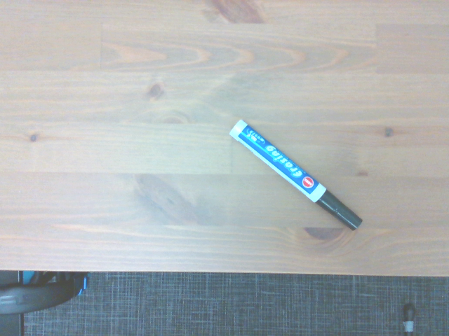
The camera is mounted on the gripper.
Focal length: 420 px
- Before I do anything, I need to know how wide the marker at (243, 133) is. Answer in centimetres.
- 1.5 cm.
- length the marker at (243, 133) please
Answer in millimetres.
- 133 mm.
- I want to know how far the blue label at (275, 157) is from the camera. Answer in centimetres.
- 35.8 cm.
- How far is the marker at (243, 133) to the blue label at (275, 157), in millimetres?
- 33 mm.
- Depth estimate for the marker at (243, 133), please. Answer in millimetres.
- 359 mm.
